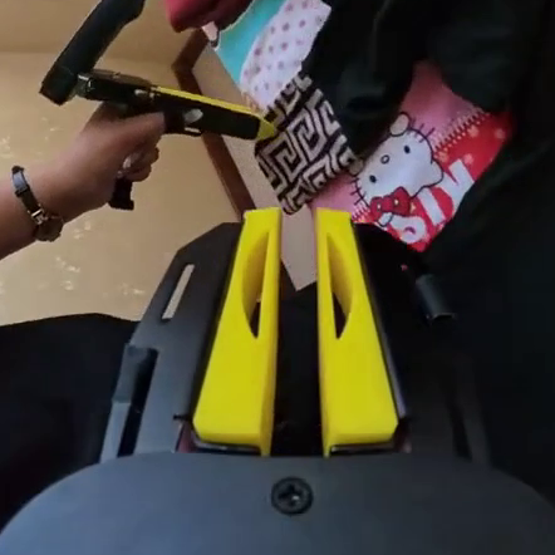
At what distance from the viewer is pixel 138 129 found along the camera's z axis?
0.259 m

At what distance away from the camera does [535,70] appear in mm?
160

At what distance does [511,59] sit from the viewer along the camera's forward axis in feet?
0.490

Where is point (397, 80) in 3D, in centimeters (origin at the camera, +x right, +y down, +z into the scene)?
(9.1, -14.7, 22.9)

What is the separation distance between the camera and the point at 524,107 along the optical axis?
0.183 meters

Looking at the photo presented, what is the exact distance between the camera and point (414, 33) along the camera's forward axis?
19.0cm

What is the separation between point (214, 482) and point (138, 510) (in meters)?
0.013

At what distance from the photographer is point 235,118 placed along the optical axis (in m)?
0.301

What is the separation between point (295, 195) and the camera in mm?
343

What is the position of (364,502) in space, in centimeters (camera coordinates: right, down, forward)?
(1.3, 3.5, 4.8)

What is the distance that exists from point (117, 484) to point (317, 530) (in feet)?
0.106

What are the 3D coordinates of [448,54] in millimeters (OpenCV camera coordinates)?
(111, -140, 179)

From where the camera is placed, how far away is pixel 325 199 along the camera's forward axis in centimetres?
32.2

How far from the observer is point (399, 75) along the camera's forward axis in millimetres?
226
